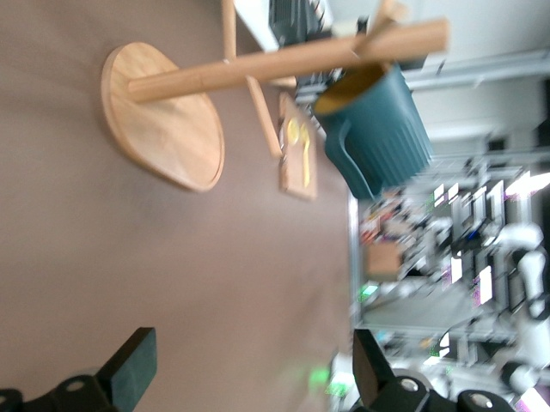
Query: How far is the cup at (375, 129) in front of your fingers, counting only the direction they point? [cm]
Result: 11.5 cm.
Query: What's the approach distance from the fingertips to the rack at (164, 120)? [cm]
Result: 21.9 cm.
Query: Would you say the rack at (164, 120) is left or right of the gripper?
Result: Left.
Query: how much to move the arm left or right and up or down so it lines up with the cup at (375, 129)
[cm]
Result: Right by 9.0 cm, up by 11.8 cm.
